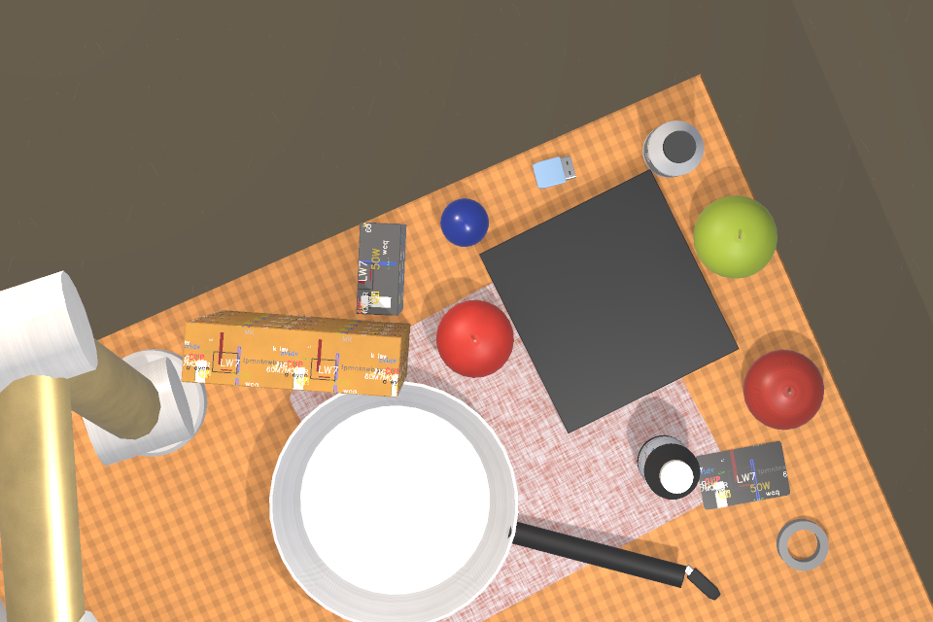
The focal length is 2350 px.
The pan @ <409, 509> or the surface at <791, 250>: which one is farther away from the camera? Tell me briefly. The surface at <791, 250> is the farther one.
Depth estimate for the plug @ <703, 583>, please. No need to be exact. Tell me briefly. 2.3 m.
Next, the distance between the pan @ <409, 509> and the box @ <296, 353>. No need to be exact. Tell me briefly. roughly 0.4 m
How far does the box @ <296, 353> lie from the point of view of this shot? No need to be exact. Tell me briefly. Maybe 2.0 m.
